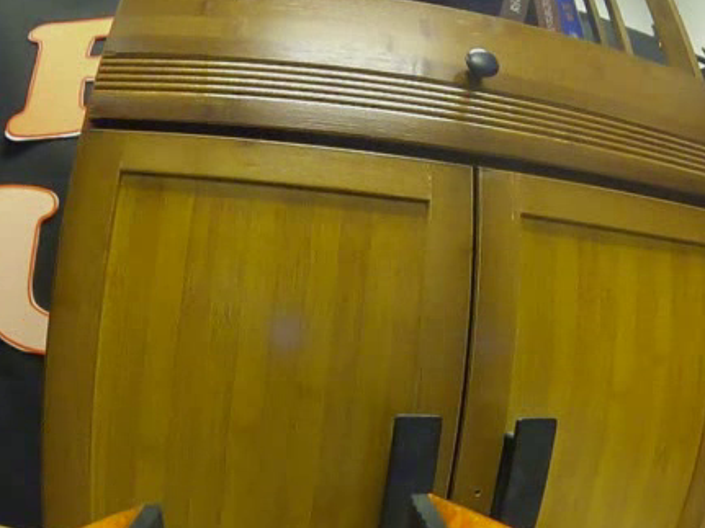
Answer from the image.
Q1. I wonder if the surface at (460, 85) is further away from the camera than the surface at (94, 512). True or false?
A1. True.

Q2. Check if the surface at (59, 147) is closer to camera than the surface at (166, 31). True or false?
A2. False.

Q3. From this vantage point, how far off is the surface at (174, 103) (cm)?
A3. The depth is 32.2 cm.

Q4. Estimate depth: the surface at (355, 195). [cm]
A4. Approximately 33.7 cm.

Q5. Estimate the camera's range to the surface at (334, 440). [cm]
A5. 31.9 cm from the camera.

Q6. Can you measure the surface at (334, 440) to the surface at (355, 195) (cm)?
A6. Around 18.1 cm, point to point.

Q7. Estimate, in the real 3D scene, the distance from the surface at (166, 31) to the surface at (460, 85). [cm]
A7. ~22.2 cm

